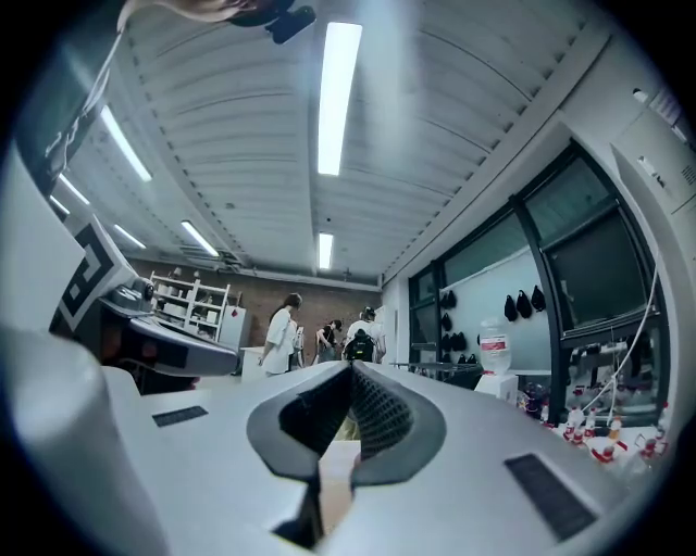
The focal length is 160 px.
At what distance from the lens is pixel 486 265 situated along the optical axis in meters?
2.056

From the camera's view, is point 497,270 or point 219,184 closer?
point 497,270

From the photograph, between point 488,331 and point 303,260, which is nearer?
point 488,331

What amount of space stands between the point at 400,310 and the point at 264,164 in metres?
4.035

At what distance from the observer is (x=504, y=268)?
168.3 cm

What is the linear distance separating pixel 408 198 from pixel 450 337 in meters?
2.416

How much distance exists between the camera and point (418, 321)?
373.9cm

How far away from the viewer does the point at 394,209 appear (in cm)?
262.7

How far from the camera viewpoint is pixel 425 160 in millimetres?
1734

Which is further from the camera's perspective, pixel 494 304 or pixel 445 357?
pixel 445 357

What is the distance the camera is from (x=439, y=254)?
10.191 feet

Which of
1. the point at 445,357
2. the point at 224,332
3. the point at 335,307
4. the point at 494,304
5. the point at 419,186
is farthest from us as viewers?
the point at 335,307

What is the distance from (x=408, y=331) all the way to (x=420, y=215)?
268.0 cm

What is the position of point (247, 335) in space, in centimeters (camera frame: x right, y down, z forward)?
(-302.7, 158.8, 423.5)

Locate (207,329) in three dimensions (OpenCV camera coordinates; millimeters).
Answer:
(-3993, 1359, 3628)

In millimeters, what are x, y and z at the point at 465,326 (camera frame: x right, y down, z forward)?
(1782, 711, 2224)

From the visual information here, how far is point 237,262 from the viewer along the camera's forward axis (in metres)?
4.564

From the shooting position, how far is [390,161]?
71.92 inches

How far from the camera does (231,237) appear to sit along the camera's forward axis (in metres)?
3.636

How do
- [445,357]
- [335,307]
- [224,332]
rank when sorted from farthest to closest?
[335,307], [224,332], [445,357]

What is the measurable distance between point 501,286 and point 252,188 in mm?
3973

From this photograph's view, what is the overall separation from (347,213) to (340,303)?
3.134 m

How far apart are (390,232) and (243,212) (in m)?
3.029
